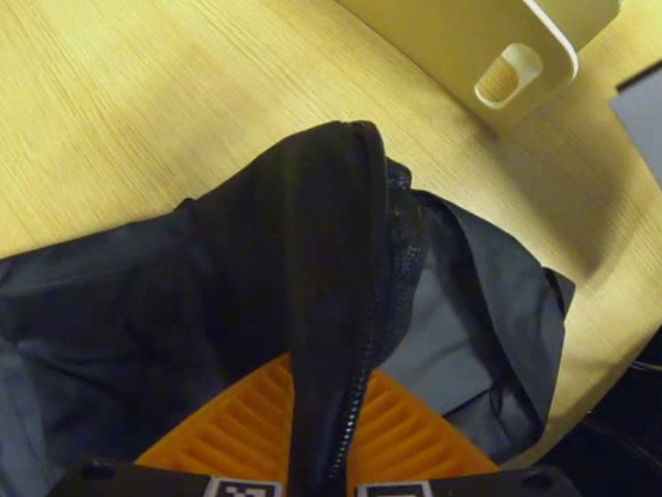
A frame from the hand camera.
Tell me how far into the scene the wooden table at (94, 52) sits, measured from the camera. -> ~33.6 centimetres
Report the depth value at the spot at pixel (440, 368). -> ~30.6 centimetres
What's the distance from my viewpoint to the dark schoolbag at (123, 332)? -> ~28.1 centimetres
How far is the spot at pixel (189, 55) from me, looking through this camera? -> ~34.3 centimetres
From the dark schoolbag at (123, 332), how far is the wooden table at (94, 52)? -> ~28.6 centimetres
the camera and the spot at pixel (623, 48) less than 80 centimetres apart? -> Yes
